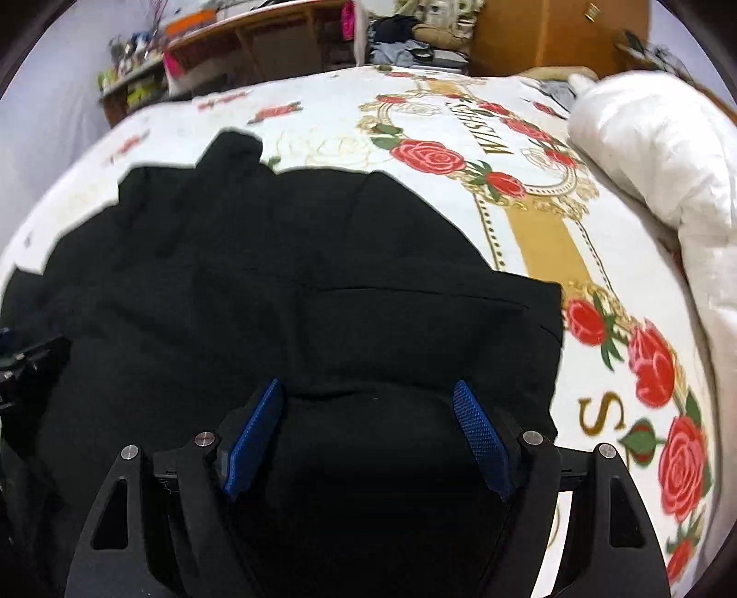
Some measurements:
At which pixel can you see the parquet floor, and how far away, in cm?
no parquet floor in this image
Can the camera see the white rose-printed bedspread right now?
yep
